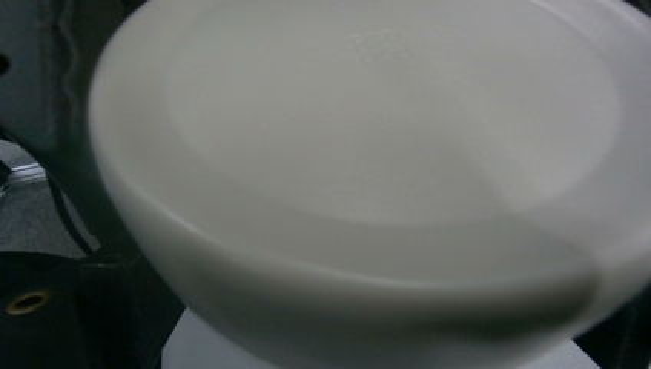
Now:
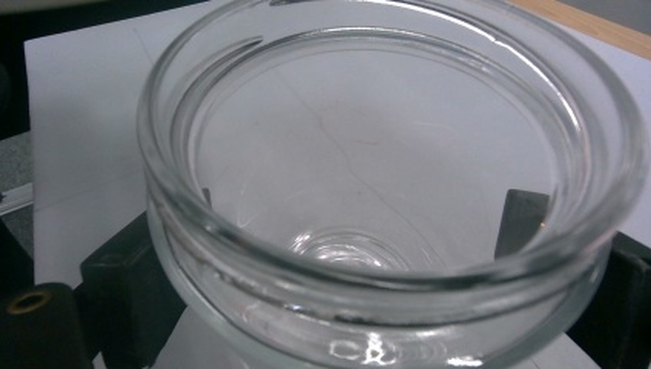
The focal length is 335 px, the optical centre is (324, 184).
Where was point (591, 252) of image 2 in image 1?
out of view
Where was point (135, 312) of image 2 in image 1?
on the gripper
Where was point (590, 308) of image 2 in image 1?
out of view
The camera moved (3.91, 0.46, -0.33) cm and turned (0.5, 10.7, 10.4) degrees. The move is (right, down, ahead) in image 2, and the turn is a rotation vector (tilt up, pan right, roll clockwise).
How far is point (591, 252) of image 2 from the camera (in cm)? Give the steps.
Same point in image 1: out of view, so can't triangulate
Depth ≈ 6.8 cm
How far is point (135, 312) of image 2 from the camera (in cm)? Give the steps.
Same point in image 1: it moves with the camera, so can't triangulate
Depth ≈ 6.3 cm
